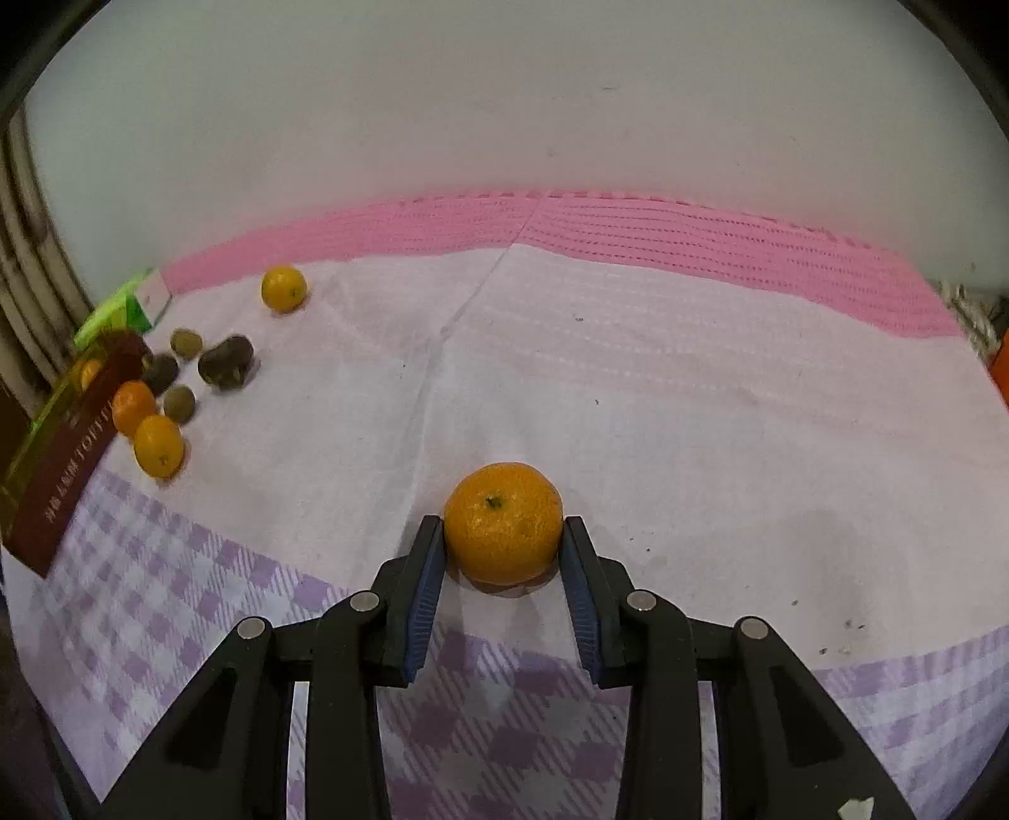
1. Which side of the image would the cloth at pixel (x=694, y=410) move toward on its way to the mandarin, the left or the right?
Left
2. If the robot picked up the mandarin and carried it to the cloth at pixel (x=694, y=410), would that object end up farther from the camera or closer to it than where it started?
Farther
3. Quick check: is the mandarin less than 0.01 m wide?
Nope
